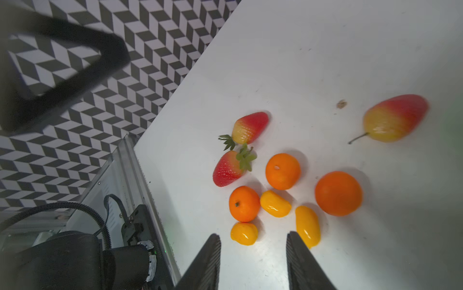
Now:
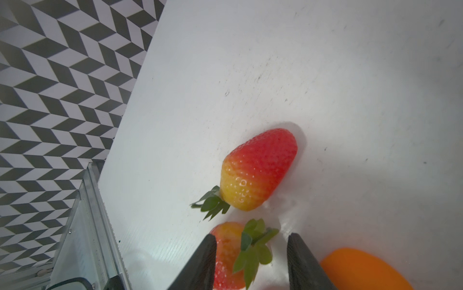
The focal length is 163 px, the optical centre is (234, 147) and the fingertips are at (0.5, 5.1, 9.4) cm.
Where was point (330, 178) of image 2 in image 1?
[278, 132]
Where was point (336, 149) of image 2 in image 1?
[282, 121]
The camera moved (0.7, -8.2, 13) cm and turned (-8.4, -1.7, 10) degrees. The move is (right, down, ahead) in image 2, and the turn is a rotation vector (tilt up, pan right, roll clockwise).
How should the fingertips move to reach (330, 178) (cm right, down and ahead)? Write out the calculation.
In image 1: (278, 132)
Lens distortion: small
Corrected for the turn = (278, 132) rotated by (8.4, 1.7, -10) degrees = (279, 99)
Disparity in y = 99 - 178 = -79 px
Pixels from centre = 99 - 147 = -48 px
Depth = (focal length * move down - pixels from centre * move ahead) / disparity = (163 * (-8.2) - (-48) * 13) / (-79) = (-1336.6 - (-624)) / (-79) = -712.6 / (-79) = 9.0 cm
Right of the camera = (x - centre x) * depth / focal length = (330 - 234) * 9.0 / 163 = 5.3 cm
Down from the camera = (y - centre y) * depth / focal length = (178 - 147) * 9.0 / 163 = 1.7 cm
From the fingertips = (right, down, depth) - fingertips = (5.3, 1.7, 9.0) - (0.5, 5.1, 9.4) = (4.8, -3.4, -0.4) cm
Between the fingers? no
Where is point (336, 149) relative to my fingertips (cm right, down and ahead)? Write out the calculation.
In image 1: (282, 121)
Lens distortion: small, but non-square pixels can throw off triangulation
Depth by eye: about 9.9 cm
Right of the camera = (x - centre x) * depth / focal length = (336 - 234) * 9.9 / 163 = 6.2 cm
Down from the camera = (y - centre y) * depth / focal length = (149 - 147) * 9.9 / 163 = 0.1 cm
From the fingertips = (right, down, depth) - fingertips = (6.2, 0.1, 9.9) - (0.5, 5.1, 9.4) = (5.7, -5.0, 0.5) cm
Between the fingers? no
